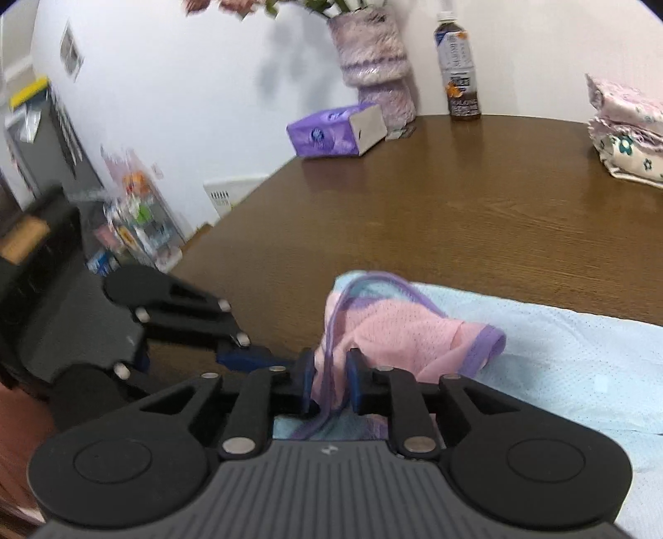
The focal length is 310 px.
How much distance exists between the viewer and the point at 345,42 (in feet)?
1.376

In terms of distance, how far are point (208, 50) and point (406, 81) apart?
0.609 metres

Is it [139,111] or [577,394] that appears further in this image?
[139,111]

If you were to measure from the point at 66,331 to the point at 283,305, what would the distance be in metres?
0.174

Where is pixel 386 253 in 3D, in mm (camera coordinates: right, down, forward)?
(49, -24, 269)

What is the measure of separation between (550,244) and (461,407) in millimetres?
218

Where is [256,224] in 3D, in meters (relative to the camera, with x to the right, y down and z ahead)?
(-0.097, -0.074, 0.392)

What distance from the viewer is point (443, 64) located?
0.418 meters

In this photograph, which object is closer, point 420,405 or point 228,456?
point 228,456

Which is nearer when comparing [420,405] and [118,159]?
[420,405]

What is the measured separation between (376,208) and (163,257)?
1.602 m

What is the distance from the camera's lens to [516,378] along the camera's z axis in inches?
5.71

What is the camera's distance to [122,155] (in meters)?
1.406

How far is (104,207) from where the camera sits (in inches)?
64.40

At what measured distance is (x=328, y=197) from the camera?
14.91 inches

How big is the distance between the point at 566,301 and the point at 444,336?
119 millimetres

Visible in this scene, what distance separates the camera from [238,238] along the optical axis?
1.240 ft

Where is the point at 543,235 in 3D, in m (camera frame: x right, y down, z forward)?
(0.185, -0.039, 0.223)

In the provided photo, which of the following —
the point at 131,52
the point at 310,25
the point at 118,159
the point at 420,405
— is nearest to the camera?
the point at 420,405

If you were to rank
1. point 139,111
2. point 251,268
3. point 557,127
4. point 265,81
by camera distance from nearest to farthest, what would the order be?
point 251,268
point 557,127
point 265,81
point 139,111

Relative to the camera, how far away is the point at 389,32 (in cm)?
40.2

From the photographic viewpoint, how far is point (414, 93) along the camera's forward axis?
1.764 ft

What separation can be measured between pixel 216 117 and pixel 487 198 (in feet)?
3.016
